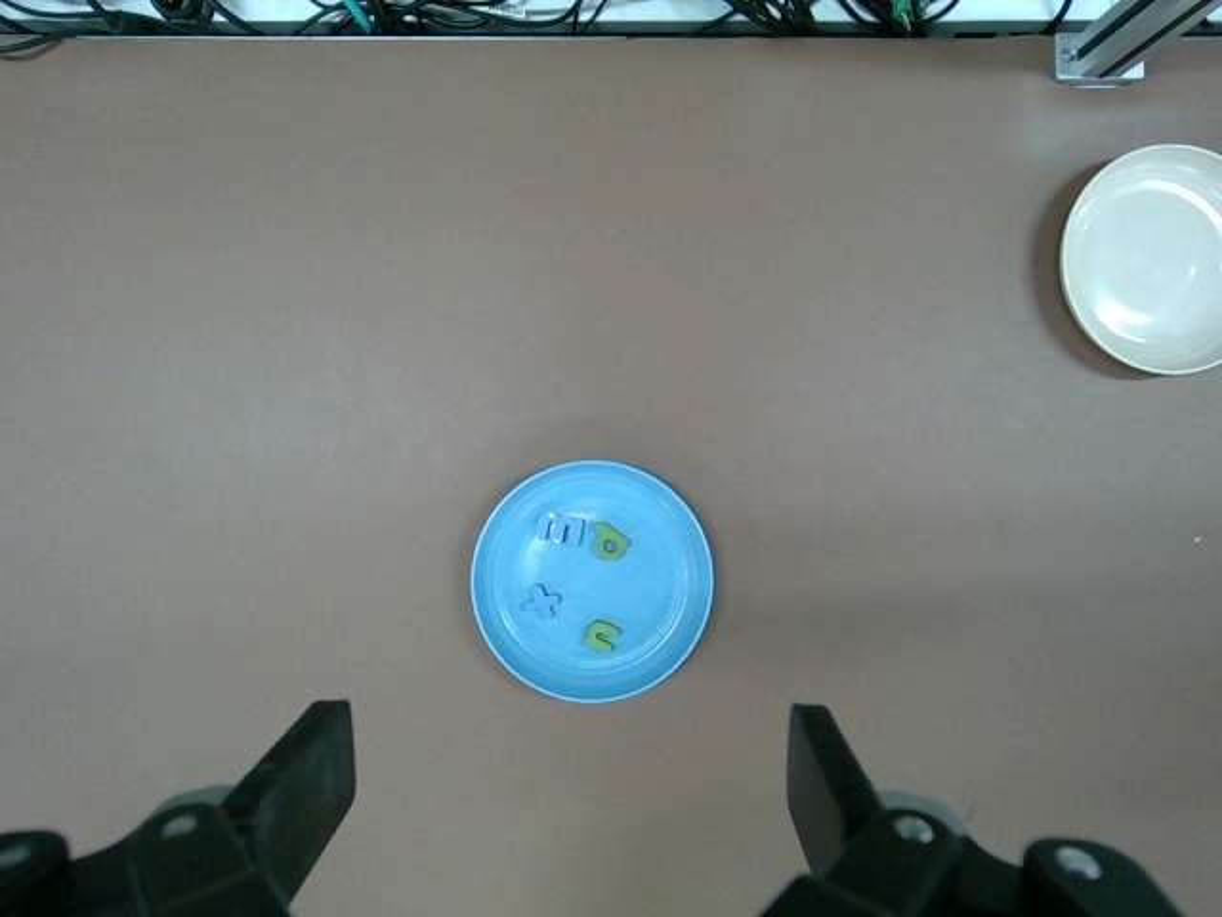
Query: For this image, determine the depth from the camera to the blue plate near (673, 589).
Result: About 63.0 cm.
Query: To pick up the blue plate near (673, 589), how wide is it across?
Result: roughly 20.1 cm
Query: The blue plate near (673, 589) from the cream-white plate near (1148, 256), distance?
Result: Approximately 51.8 cm.
